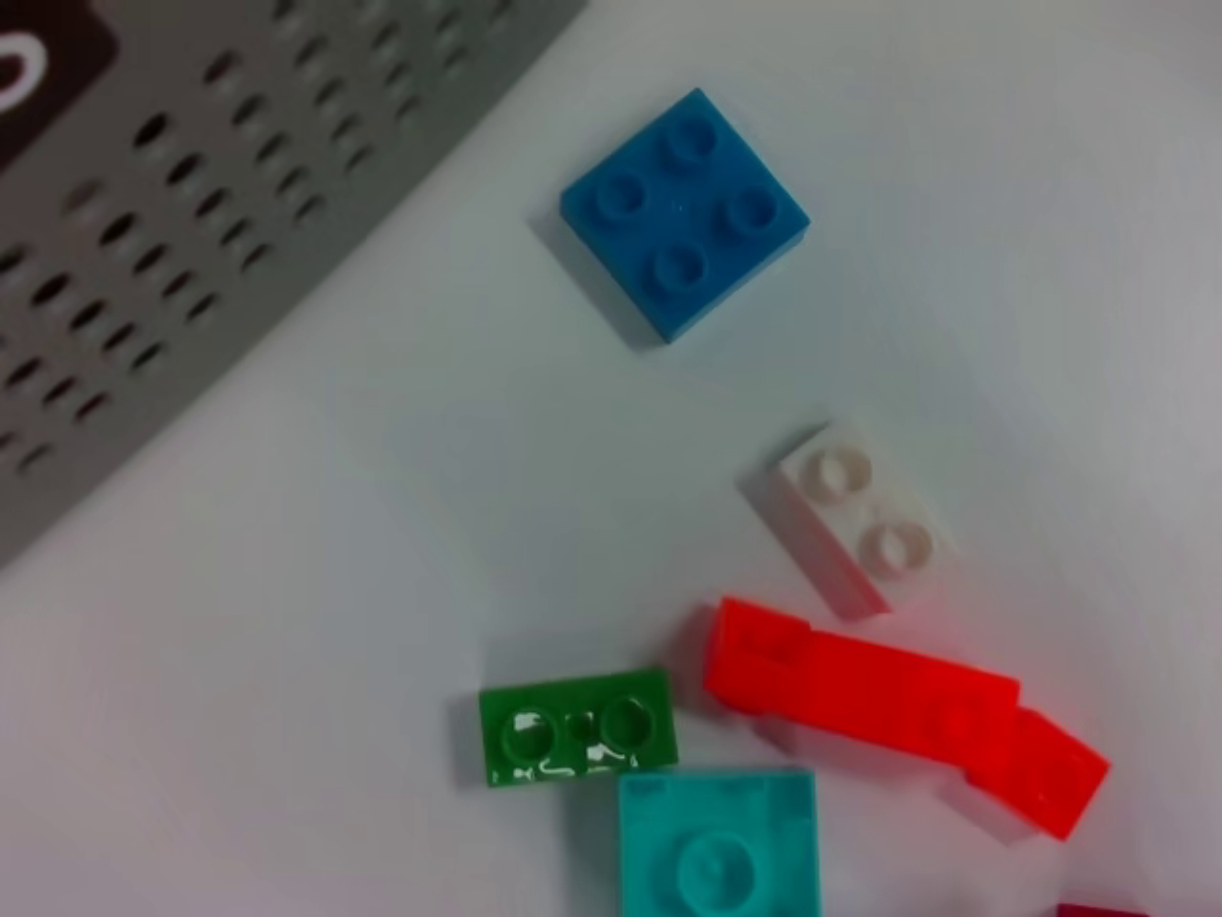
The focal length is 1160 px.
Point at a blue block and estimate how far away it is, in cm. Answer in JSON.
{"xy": [686, 211], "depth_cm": 19.8}
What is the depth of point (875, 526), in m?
0.193
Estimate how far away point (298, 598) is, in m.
0.197
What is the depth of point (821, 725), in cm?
18.5
